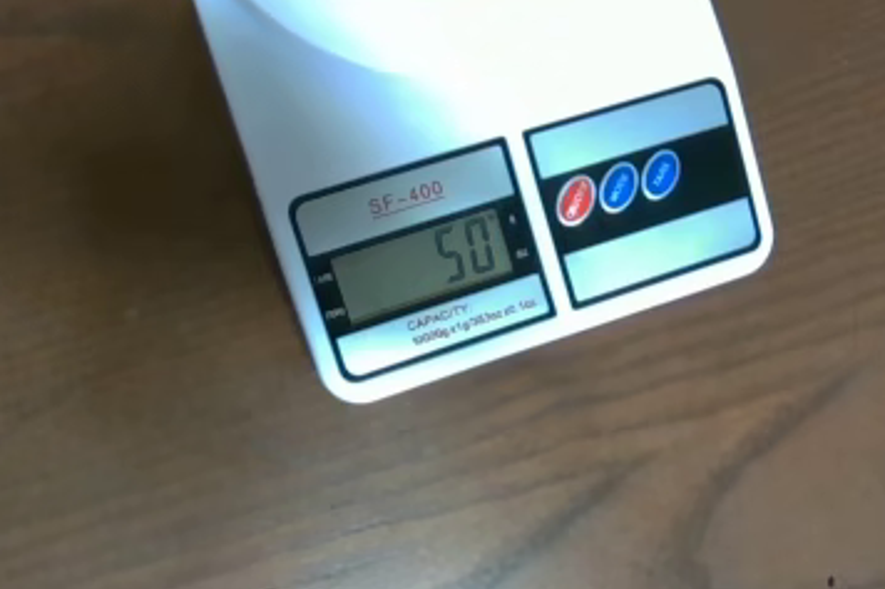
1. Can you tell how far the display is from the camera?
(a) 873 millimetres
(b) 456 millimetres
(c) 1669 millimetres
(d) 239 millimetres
(d)
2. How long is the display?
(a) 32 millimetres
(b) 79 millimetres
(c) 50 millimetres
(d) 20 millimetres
(c)
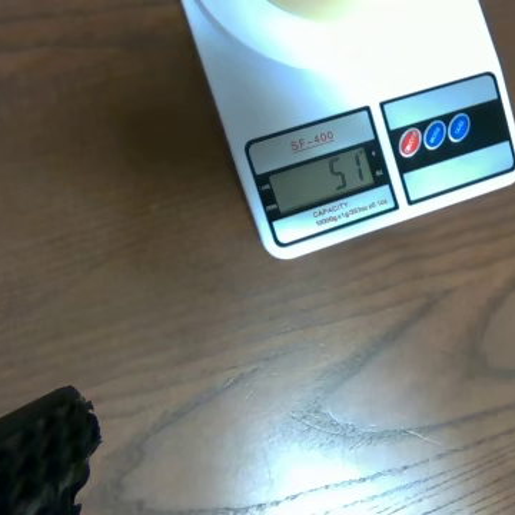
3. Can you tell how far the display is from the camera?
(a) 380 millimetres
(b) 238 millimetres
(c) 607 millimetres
(b)
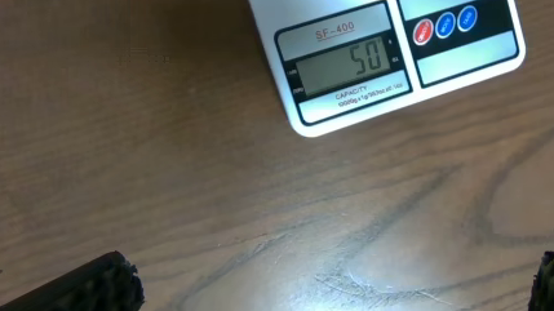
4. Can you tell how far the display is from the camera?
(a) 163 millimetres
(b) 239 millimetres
(b)
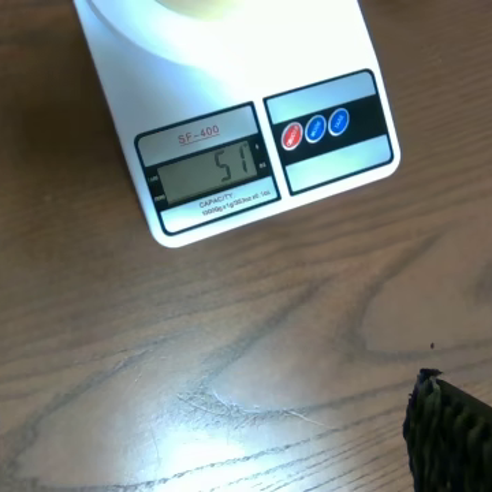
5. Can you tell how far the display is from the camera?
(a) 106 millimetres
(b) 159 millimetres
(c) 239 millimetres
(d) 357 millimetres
(c)
